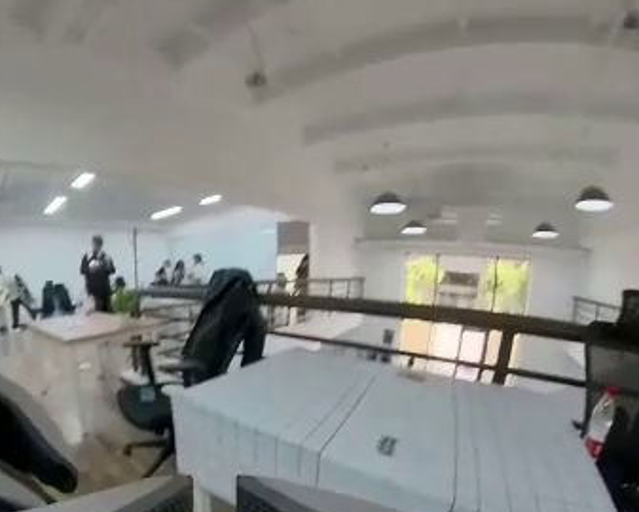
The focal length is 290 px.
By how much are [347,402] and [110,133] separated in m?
3.06

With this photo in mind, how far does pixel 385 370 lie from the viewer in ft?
3.77

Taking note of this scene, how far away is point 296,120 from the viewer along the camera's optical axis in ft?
14.18

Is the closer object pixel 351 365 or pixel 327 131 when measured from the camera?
pixel 351 365

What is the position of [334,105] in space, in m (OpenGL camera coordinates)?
(0.291, 2.059, -4.064)

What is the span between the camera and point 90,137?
2.14 m

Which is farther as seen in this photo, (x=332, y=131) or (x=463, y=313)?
(x=332, y=131)

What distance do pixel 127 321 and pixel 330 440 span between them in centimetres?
202.5

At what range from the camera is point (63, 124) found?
6.215ft

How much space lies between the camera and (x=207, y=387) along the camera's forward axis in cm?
82.5

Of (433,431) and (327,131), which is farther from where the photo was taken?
(327,131)

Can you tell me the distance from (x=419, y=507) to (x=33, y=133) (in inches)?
127.11

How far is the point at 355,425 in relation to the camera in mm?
688

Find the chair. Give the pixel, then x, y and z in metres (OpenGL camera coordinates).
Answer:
[219,327], at (-0.507, -0.359, -1.389)

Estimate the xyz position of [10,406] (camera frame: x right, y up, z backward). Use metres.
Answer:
(-0.191, -0.087, -0.093)

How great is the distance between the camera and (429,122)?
4.26 metres

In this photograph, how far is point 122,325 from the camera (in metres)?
1.77

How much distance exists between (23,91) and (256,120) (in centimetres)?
296.3
